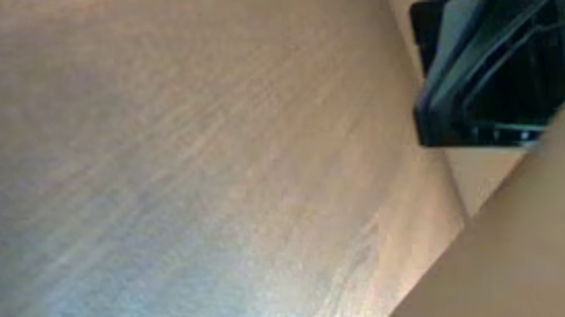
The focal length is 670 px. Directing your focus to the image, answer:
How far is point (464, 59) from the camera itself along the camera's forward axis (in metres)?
0.224

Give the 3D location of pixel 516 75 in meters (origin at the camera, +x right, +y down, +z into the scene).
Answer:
(0.091, -0.032, 0.251)

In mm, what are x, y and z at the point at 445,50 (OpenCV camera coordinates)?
(59, -39, 234)

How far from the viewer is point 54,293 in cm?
27.8

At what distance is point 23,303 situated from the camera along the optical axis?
265 mm

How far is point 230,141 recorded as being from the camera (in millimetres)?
417

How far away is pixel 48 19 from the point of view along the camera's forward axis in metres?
0.312

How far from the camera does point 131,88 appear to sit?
1.149ft

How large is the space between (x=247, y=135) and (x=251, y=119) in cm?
1.6

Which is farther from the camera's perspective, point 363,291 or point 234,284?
point 363,291

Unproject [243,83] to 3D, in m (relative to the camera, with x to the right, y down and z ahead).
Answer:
(-0.024, -0.049, 0.449)

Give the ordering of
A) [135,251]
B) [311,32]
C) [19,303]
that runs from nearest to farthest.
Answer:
[19,303] < [135,251] < [311,32]

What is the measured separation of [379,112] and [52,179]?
44.2 centimetres

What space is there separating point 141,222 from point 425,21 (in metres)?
0.162

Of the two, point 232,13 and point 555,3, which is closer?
point 555,3

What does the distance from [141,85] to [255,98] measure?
0.117 meters

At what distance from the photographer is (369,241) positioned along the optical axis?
572 mm

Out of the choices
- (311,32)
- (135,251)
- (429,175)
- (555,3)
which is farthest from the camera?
(429,175)

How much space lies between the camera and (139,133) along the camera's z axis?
34.6 cm

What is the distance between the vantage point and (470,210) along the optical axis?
0.926m

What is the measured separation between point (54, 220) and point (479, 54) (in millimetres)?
180
